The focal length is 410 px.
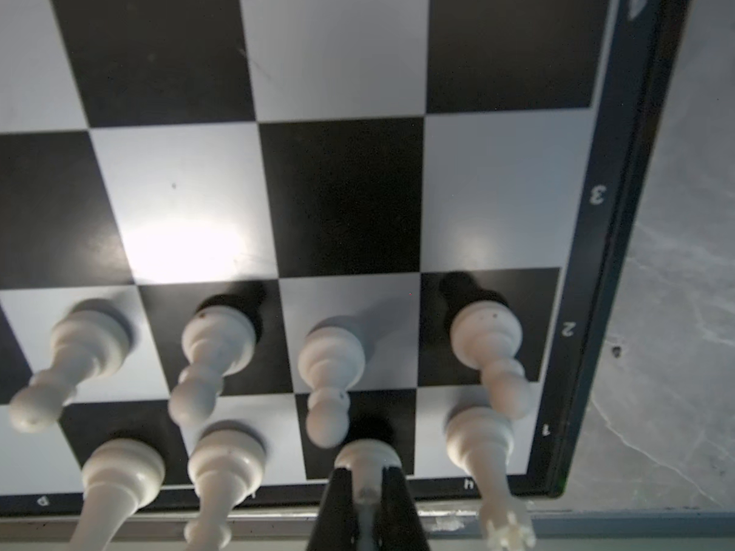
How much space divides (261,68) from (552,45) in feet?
0.17

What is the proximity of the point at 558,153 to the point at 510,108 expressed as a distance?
0.53 inches

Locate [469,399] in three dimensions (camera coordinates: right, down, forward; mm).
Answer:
(27, 30, 110)

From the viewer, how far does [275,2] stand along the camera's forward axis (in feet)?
0.22

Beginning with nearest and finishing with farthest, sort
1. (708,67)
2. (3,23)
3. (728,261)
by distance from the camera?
1. (3,23)
2. (708,67)
3. (728,261)

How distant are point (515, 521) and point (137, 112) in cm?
10.8

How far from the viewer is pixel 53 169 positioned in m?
0.08

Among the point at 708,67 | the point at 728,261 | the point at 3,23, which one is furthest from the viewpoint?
the point at 728,261

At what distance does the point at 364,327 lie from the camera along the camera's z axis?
0.10 m

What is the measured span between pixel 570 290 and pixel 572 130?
35 mm

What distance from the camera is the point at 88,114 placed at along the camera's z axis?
0.07 metres

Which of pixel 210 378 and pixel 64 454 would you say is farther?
pixel 64 454

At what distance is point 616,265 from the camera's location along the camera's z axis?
0.306ft

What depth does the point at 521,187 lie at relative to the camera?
0.274ft

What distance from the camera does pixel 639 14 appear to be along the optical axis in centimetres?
7.0

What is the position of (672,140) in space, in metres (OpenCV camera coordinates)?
(0.072, -0.030, 0.096)

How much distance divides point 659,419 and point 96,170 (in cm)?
17.3

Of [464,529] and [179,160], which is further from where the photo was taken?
[464,529]

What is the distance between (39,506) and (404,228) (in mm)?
136

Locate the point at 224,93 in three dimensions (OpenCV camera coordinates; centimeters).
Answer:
(-2.6, -3.1, 7.4)

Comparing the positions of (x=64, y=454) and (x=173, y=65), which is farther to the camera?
(x=64, y=454)

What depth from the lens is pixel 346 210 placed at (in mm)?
85

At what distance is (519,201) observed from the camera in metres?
0.09
